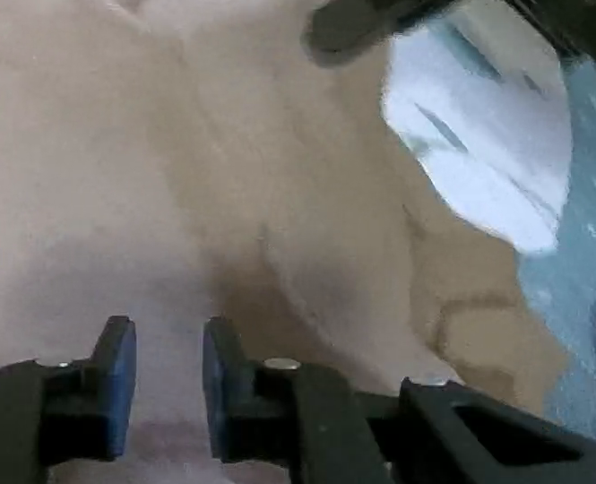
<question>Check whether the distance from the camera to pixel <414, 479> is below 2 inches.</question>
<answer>Nope</answer>
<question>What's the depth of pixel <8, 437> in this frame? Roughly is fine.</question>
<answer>3 inches</answer>
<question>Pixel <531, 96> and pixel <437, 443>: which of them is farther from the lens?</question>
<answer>Pixel <531, 96></answer>
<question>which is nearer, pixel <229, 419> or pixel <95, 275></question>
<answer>Pixel <229, 419></answer>
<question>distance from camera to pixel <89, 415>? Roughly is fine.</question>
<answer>4 inches</answer>
